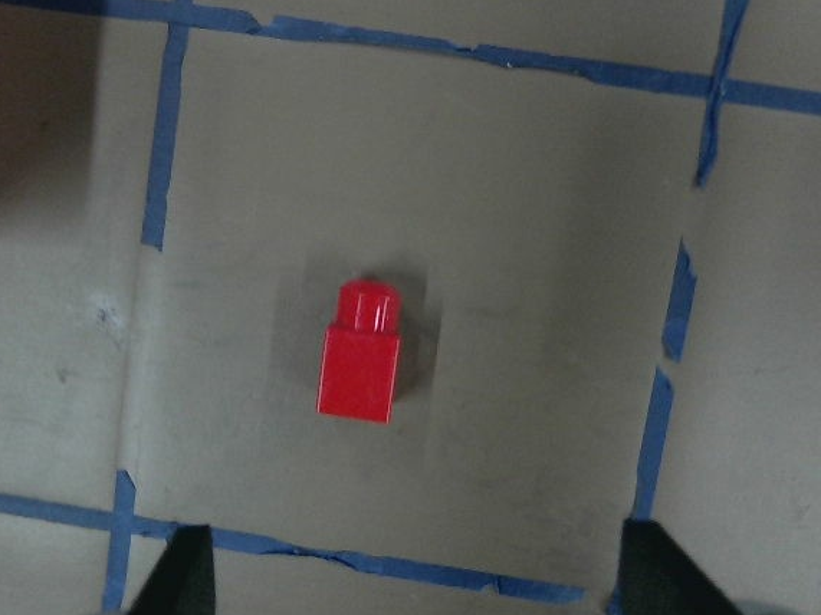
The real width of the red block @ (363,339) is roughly 3 centimeters.
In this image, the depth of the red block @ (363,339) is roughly 27 centimeters.
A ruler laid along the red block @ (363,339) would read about 6 centimeters.
